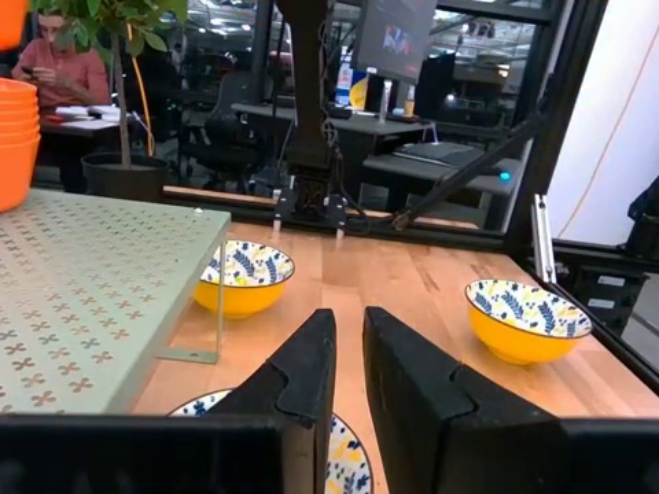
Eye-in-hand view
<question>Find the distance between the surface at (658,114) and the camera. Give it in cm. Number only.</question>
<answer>291.4</answer>
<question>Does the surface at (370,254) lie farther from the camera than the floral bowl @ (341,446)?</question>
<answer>Yes</answer>
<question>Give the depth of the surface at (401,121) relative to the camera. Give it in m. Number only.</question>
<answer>1.346</answer>
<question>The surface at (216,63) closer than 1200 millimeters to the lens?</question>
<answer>No</answer>
